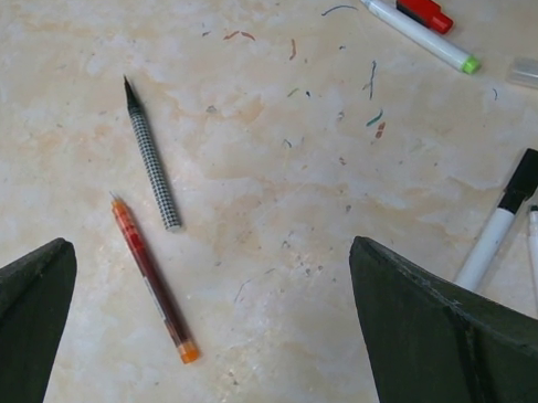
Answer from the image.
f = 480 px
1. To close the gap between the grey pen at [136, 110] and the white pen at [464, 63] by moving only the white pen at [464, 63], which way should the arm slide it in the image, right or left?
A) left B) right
A) left
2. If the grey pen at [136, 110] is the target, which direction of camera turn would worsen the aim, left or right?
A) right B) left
A) right
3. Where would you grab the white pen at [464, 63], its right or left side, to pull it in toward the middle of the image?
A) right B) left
B) left
